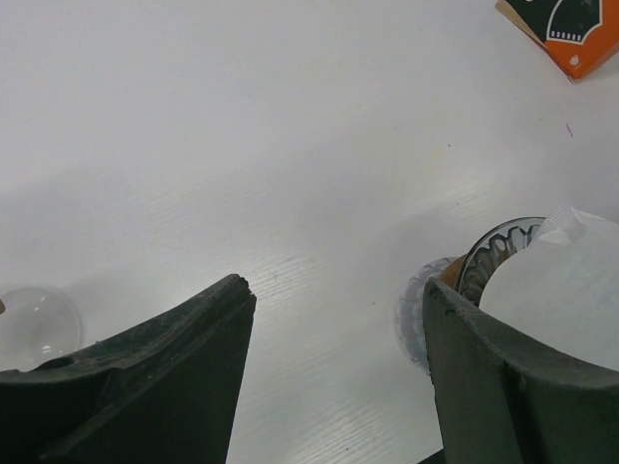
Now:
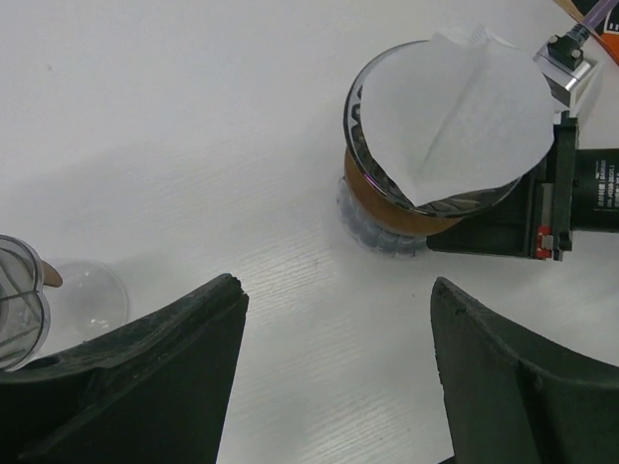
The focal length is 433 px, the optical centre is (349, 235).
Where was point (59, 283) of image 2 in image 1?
[0, 310]
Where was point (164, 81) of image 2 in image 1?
[114, 99]
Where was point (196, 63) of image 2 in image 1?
[146, 80]
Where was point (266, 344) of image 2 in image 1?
hidden
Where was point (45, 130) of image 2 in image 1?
out of view
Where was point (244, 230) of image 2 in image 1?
[200, 246]
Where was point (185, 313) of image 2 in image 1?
on the gripper
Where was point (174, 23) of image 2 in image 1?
[123, 41]
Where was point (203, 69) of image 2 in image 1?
[154, 86]
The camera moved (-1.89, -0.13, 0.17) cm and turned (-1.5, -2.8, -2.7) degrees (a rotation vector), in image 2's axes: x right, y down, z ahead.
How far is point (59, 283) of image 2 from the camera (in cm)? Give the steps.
In image 1: (0, 310)
Lens distortion: small
Without the rotation = (0, 310) rotated by (1.5, 2.8, 2.7) degrees = (32, 280)
Parallax in x = 32 - 59 = -27 px
Pixels from centre = 32 - 349 = -317 px
Depth = (focal length * move right - pixels from centre * move ahead) / parallax = (433 * (-1.89) - (-317) * 0.17) / (-27) = (-818.37 - (-53.89)) / (-27) = -764.48 / (-27) = 28.3 cm
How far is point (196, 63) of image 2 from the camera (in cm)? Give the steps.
In image 1: (146, 80)
Lens distortion: small
Without the rotation = (146, 80) rotated by (1.5, 2.8, 2.7) degrees = (177, 62)
Parallax in x = 177 - 196 = -19 px
Pixels from centre = 177 - 349 = -172 px
Depth = (focal length * move right - pixels from centre * move ahead) / parallax = (433 * (-1.89) - (-172) * 0.17) / (-19) = (-818.37 - (-29.24)) / (-19) = -789.13 / (-19) = 41.5 cm
